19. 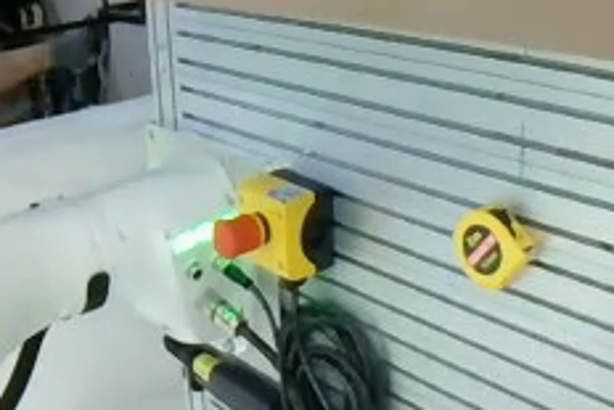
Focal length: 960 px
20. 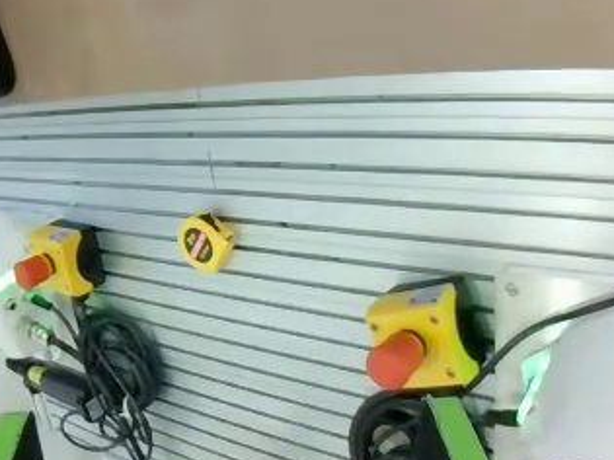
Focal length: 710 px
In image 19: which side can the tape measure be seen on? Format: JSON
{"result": "right"}

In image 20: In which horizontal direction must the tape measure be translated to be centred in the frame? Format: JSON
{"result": "right"}

